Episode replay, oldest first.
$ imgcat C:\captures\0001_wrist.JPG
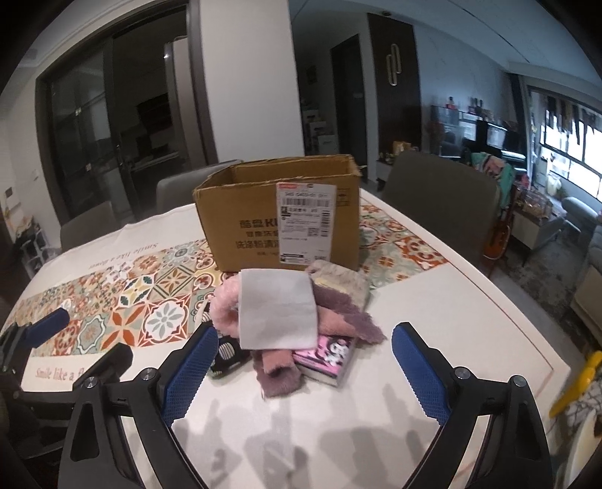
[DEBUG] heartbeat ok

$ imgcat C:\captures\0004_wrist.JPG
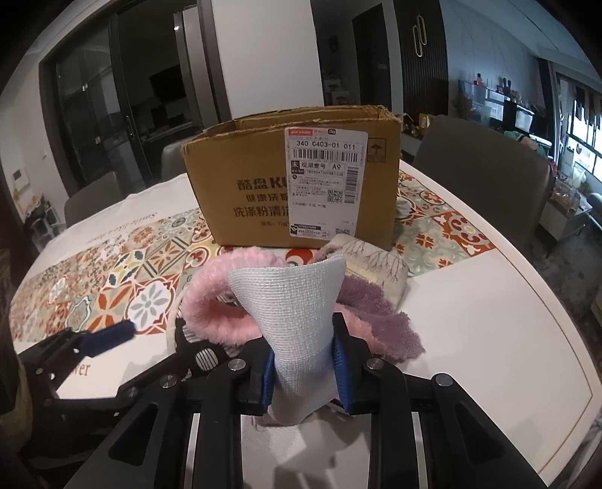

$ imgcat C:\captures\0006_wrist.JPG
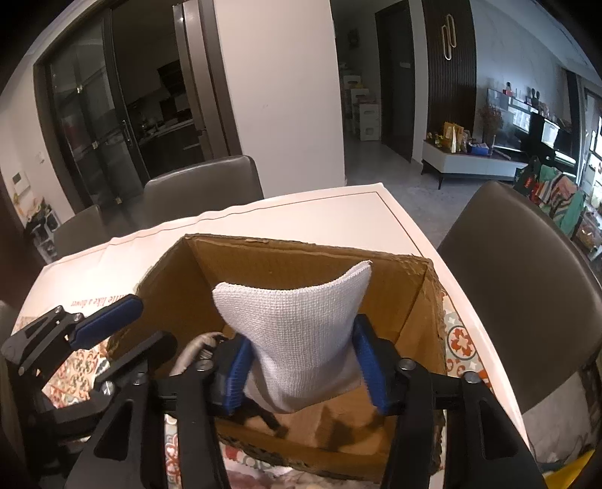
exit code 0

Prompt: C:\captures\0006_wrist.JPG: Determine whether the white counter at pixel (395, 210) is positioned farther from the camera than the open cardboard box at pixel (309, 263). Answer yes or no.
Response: yes

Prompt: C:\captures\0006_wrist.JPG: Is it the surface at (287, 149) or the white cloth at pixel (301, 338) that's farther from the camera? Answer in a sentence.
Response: Comparing the white cloth at pixel (301, 338) and the surface at (287, 149), the more distant object is the surface at (287, 149).

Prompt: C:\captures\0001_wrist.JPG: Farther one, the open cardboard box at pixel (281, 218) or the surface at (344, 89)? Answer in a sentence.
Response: Between the open cardboard box at pixel (281, 218) and the surface at (344, 89), the more distant from the lens is the surface at (344, 89).

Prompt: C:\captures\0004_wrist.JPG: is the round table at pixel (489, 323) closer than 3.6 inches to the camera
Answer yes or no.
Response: no

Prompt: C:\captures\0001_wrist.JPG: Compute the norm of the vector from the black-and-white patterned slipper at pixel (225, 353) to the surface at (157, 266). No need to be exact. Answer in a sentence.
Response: distance from the black-and-white patterned slipper at pixel (225, 353) to the surface at (157, 266) is roughly 12 inches

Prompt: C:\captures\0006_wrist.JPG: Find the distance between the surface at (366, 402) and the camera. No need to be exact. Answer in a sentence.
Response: The estimated depth of the surface at (366, 402) from the camera is 8 inches.

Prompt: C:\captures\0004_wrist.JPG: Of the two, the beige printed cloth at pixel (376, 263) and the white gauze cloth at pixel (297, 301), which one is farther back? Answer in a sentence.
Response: Depth comparison of the beige printed cloth at pixel (376, 263) and the white gauze cloth at pixel (297, 301): the farther is the beige printed cloth.

